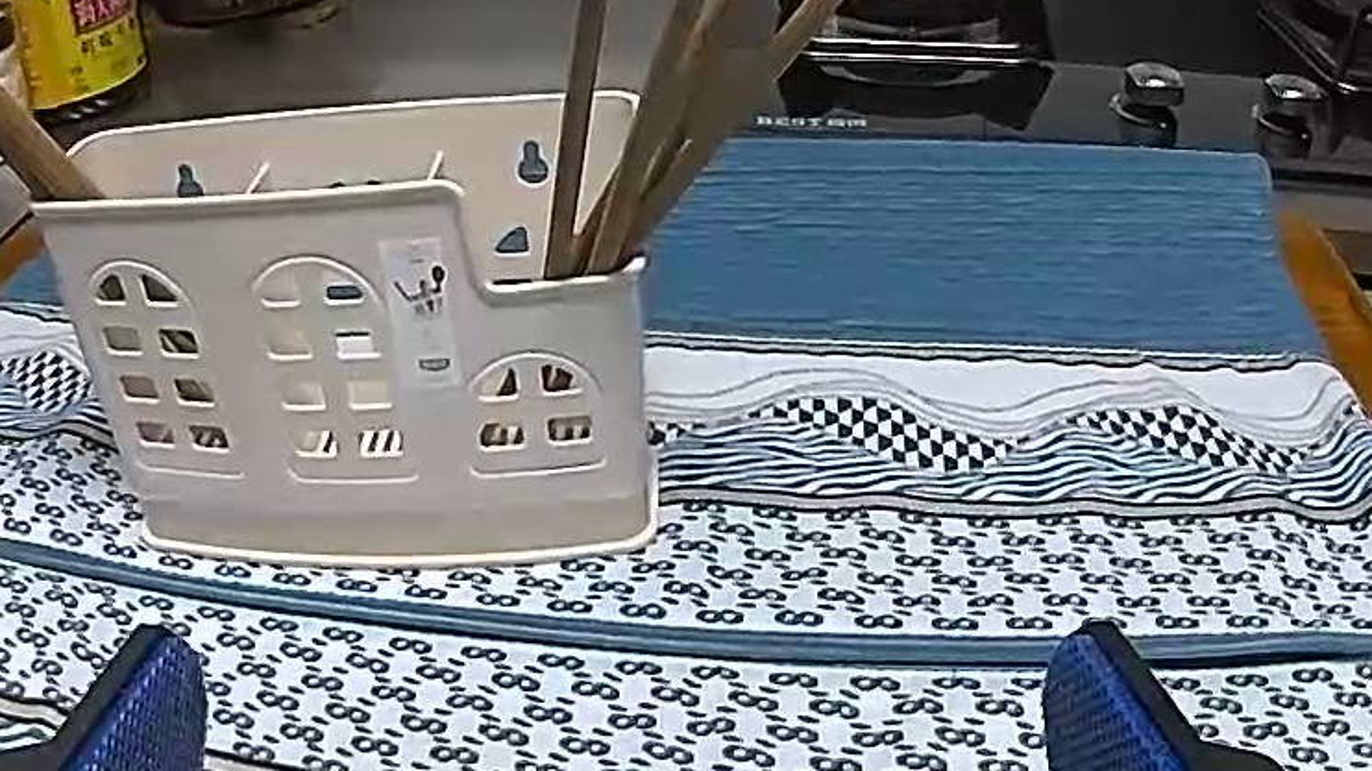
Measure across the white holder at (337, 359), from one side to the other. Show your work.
Real size ~ 15.5 cm
Edges: (329, 110), (360, 562)
Apparent size = sqrt((360 - 329)**2 + (562 - 110)**2) = 453 px
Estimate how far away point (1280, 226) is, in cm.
55.5
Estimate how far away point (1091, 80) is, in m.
0.765
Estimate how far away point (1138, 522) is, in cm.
37.4
